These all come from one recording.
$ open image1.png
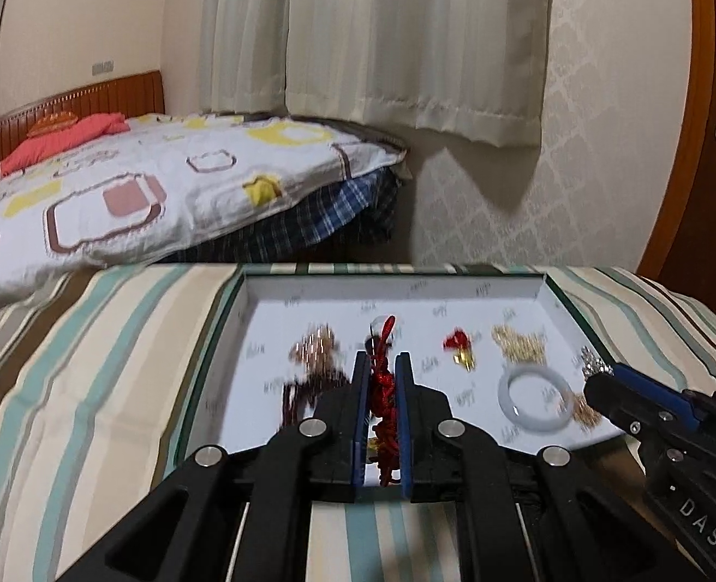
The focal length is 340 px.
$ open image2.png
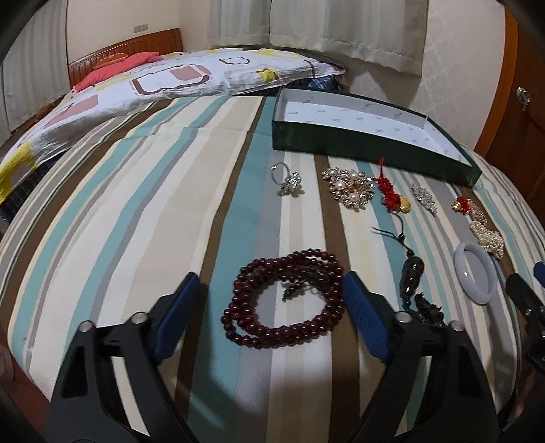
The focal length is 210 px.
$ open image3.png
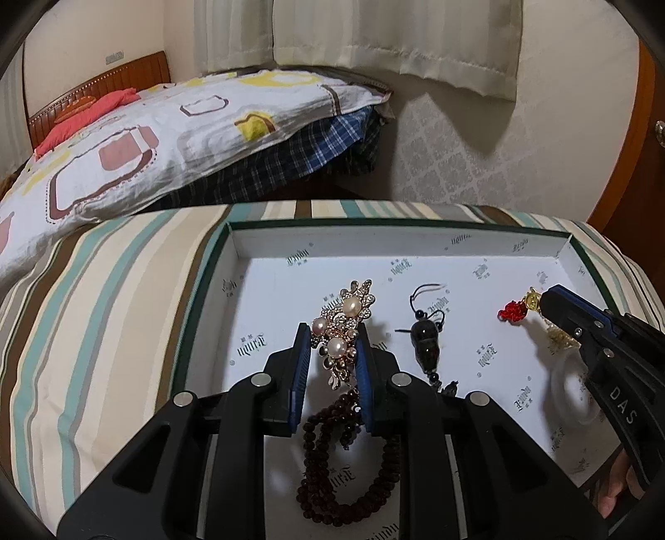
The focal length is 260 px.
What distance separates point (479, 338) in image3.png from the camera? About 0.146 metres
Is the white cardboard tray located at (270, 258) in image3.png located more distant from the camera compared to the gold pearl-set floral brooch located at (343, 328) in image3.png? Yes
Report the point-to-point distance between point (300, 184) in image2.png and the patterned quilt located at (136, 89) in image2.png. About 0.600 metres
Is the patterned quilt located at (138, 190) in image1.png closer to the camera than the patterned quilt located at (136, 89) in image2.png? No
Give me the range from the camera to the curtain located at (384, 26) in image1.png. About 0.653 metres
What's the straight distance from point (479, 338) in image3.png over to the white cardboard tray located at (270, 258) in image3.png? About 0.161 metres
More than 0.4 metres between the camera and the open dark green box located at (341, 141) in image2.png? No
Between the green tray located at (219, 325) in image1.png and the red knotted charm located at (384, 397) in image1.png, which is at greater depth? The green tray
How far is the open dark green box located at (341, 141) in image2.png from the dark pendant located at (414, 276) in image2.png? About 0.158 metres
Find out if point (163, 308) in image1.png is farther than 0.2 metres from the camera Yes
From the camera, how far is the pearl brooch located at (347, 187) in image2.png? About 0.178 metres
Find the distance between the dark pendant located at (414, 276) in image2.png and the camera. About 0.114 metres
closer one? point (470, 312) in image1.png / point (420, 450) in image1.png Point (420, 450) in image1.png
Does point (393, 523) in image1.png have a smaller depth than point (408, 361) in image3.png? No
